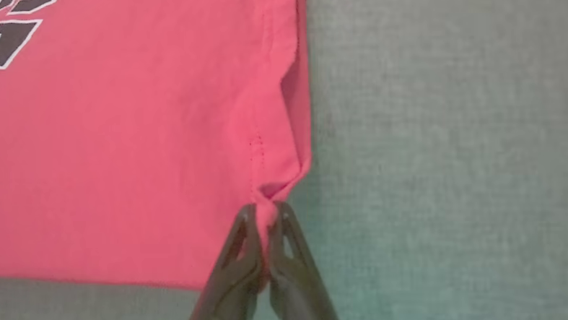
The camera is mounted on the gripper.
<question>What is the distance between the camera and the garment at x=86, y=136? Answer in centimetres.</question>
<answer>18.1 cm.</answer>
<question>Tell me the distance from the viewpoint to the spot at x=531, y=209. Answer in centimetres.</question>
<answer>16.4 cm.</answer>
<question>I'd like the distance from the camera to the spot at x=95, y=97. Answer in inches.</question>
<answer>7.4 in.</answer>
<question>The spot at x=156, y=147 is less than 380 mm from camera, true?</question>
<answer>Yes.</answer>
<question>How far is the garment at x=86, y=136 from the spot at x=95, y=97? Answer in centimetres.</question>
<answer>2.3 cm.</answer>
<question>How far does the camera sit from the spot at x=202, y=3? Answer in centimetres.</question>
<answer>20.4 cm.</answer>
